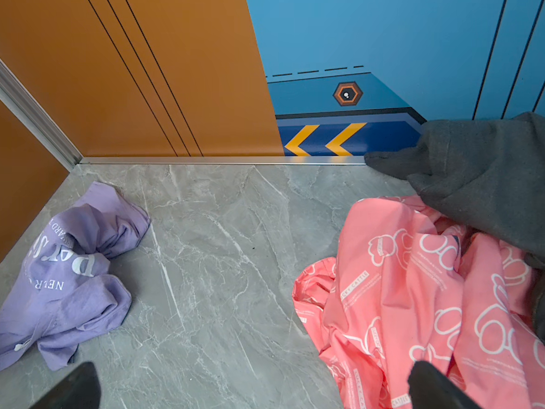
1. Tell me whether the coral-pink cloth at x=395, y=303 sits left of the fingers. Write 1 for yes and 0 for no.
0
2. How much more forward travel do the fingers need to be level with the coral-pink cloth at x=395, y=303? A rough figure will do.
0.14m
